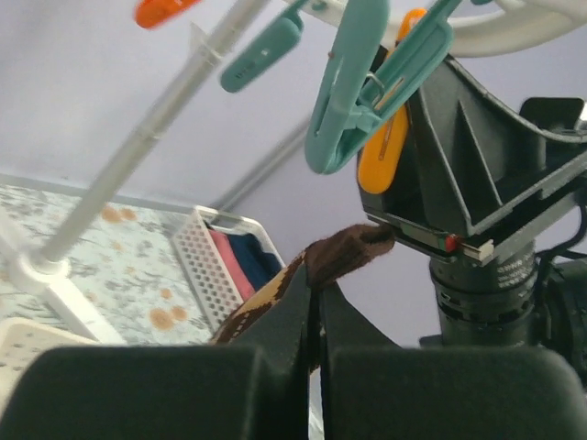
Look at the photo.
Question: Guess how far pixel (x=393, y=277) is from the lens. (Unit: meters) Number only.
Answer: 0.781

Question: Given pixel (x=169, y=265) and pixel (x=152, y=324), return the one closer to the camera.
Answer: pixel (x=152, y=324)

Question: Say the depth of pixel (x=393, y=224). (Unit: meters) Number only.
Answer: 0.197

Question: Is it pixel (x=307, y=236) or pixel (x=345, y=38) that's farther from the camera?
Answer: pixel (x=307, y=236)

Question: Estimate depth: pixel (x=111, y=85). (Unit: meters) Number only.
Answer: 0.562

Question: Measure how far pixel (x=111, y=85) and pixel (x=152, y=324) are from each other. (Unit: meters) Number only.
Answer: 0.342

